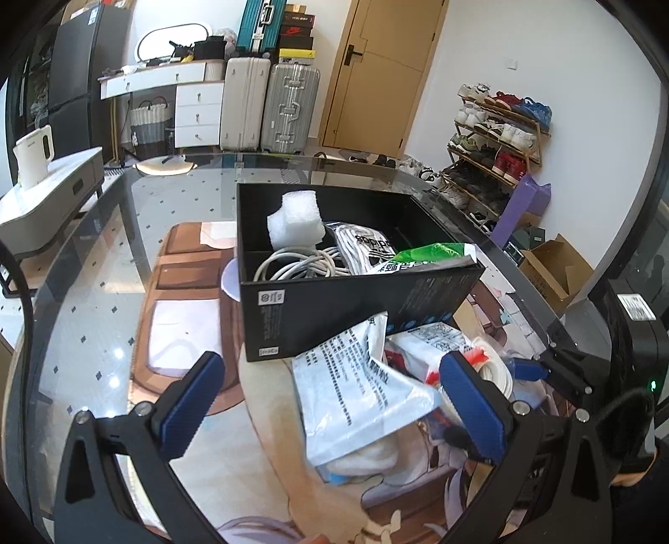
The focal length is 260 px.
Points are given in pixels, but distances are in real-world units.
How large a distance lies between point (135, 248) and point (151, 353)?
0.140 m

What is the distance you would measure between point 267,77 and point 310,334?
1821 mm

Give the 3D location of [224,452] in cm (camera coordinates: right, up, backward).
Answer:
(-6.1, -9.8, -11.1)

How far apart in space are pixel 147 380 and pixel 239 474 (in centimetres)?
8.4

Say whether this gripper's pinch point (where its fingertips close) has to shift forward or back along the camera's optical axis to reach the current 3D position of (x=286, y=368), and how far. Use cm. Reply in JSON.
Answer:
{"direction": "forward", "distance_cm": 3.2}

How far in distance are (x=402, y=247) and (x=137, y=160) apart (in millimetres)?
2144

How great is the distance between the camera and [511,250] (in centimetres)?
116.5

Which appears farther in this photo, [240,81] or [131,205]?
[240,81]

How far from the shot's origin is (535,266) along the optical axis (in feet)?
3.059

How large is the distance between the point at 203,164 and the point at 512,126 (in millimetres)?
1591

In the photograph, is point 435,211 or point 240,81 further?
point 240,81

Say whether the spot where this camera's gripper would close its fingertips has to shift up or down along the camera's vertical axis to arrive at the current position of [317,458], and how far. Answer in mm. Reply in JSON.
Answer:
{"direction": "down", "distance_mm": 52}

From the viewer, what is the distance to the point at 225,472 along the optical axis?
0.335 ft

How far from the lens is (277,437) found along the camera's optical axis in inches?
4.99

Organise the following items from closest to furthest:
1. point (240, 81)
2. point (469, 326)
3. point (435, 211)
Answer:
point (469, 326), point (435, 211), point (240, 81)

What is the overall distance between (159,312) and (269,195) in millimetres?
131

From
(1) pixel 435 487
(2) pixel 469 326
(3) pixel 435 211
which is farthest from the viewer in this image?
(3) pixel 435 211

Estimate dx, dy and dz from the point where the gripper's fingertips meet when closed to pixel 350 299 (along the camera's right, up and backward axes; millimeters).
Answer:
(10, 23, -13)

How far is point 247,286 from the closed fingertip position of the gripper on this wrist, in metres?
0.053

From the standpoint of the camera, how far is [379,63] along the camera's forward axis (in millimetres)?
1697

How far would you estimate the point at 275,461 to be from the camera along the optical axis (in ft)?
0.378

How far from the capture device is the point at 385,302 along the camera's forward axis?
157mm

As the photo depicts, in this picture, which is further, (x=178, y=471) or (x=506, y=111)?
(x=506, y=111)

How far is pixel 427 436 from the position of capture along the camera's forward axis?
143 millimetres

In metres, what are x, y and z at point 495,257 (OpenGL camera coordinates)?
(0.275, 0.036, -0.374)

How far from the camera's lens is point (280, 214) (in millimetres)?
172

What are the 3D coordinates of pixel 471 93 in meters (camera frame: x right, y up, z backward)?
(0.929, 1.246, -1.204)
